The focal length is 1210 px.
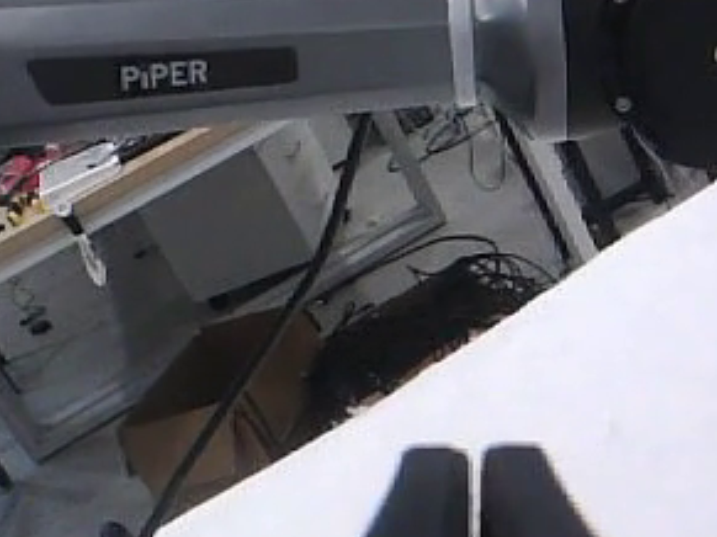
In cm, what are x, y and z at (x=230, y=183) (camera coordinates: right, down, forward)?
(-33.1, -22.2, 317.3)

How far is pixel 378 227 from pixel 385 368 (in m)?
1.073

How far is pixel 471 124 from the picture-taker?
3.547 metres

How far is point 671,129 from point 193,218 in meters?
2.970

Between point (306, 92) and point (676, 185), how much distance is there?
225.6cm

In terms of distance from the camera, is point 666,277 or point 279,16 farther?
point 666,277

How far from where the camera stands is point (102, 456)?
9.347 feet

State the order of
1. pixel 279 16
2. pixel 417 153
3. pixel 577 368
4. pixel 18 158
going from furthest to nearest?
pixel 417 153 → pixel 18 158 → pixel 577 368 → pixel 279 16

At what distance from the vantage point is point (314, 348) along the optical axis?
2.354 metres

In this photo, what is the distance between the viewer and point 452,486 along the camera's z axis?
0.348ft

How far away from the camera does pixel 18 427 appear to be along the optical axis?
310.8 centimetres

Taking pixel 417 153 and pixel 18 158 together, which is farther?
pixel 417 153

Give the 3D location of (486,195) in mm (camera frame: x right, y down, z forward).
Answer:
(320, -182, 2996)

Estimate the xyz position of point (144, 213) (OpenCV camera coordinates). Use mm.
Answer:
(-556, -147, 3219)

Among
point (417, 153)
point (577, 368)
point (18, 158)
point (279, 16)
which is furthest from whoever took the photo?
point (417, 153)

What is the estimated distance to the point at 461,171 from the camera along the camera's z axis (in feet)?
10.641

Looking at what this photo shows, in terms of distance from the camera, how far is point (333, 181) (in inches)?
140.84

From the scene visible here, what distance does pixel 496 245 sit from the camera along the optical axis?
270.5 centimetres

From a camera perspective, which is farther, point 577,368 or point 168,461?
point 168,461

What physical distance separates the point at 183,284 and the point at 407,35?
3142 mm

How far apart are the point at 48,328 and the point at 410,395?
3.119 metres

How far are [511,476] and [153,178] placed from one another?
1.744 meters

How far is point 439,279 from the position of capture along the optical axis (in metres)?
2.307
